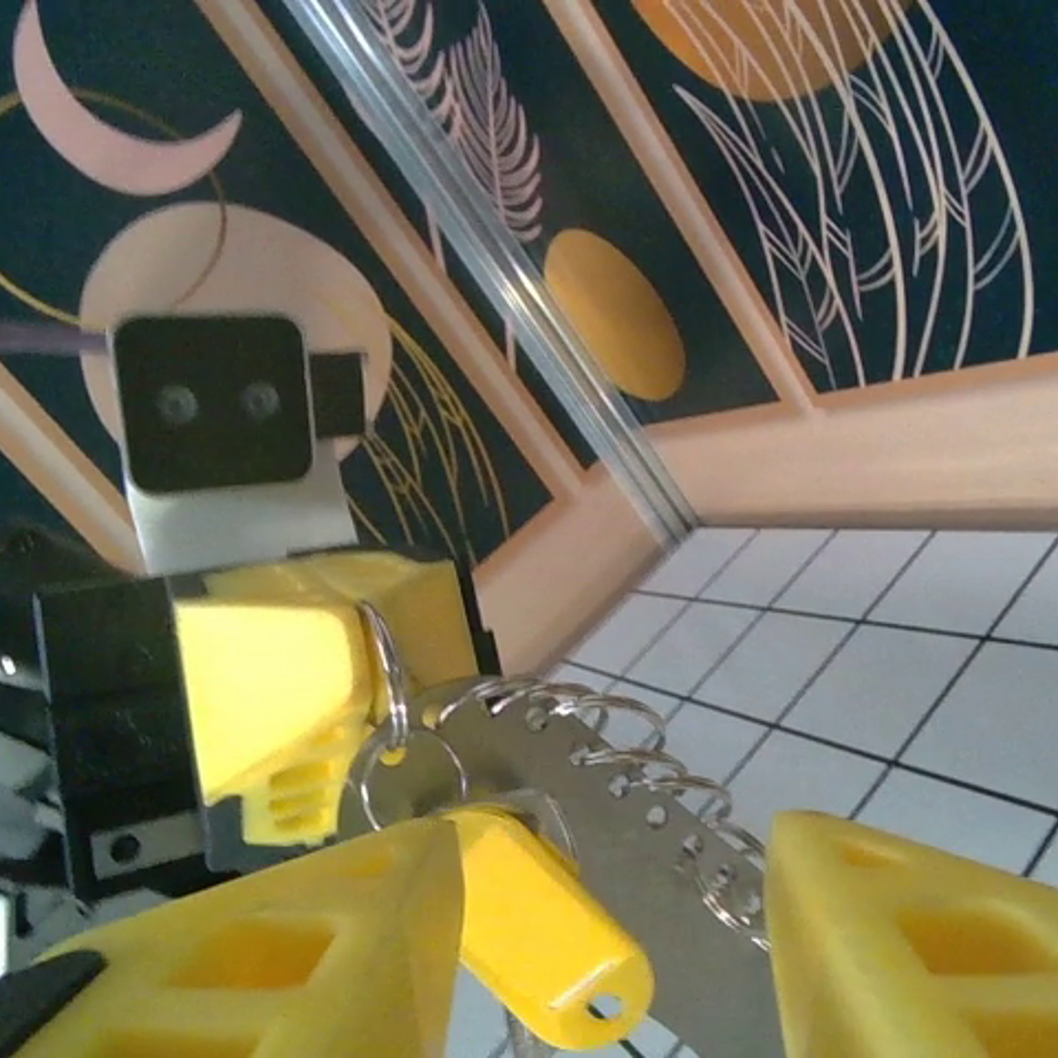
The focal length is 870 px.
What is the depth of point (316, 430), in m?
0.21
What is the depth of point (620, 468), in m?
0.92
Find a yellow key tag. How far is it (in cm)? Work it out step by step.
Pixel: (543, 946)
Endpoints: (481, 981), (578, 885)
Size in the image = √((578 − 481)² + (981 − 885)²) = 136 px
Physical size ≈ 2.1 cm
Depth = focal length × physical size ÷ size in the image = 870 × 2.1 ÷ 136 = 13.4 cm
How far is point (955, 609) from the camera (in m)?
0.55
